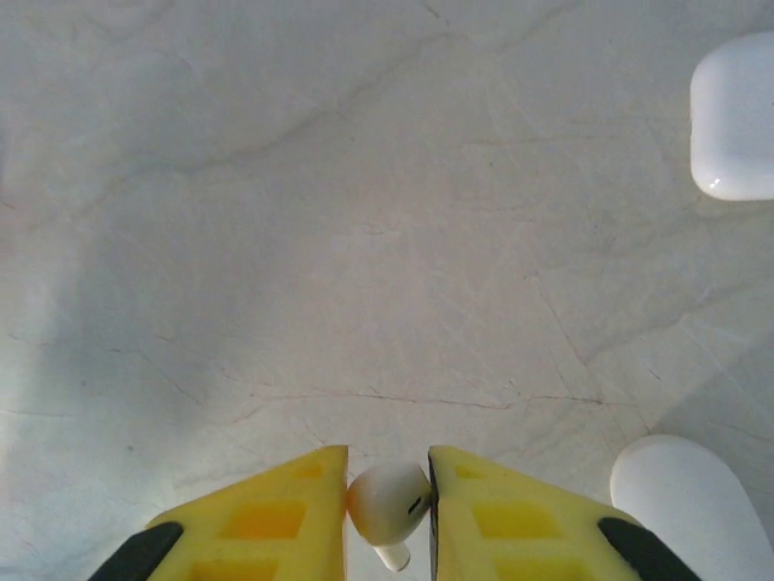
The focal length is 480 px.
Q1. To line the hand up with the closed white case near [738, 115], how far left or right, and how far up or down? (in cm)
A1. right 12.2 centimetres; up 5.5 centimetres

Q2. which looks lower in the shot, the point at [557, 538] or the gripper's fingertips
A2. the point at [557, 538]

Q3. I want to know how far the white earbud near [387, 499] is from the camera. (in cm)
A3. 8.6 centimetres

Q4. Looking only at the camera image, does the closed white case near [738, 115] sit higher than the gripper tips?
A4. yes

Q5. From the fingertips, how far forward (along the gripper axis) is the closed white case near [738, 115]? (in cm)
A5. 10.7 centimetres

